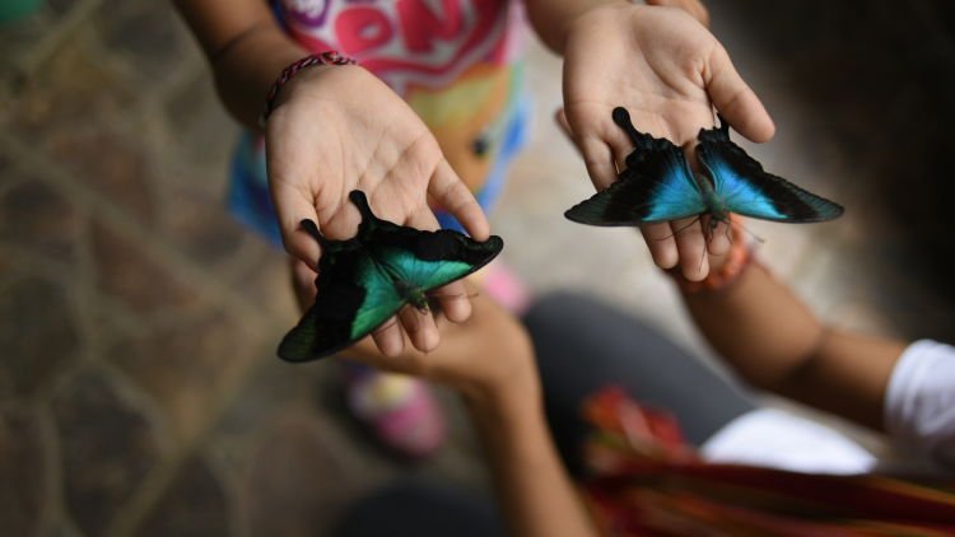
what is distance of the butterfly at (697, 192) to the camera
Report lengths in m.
0.437m
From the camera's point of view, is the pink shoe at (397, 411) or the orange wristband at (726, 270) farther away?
the pink shoe
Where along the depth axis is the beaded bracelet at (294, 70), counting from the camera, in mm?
481mm
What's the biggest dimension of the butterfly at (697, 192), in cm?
10.3cm
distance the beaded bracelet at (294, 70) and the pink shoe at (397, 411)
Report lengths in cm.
39.8cm
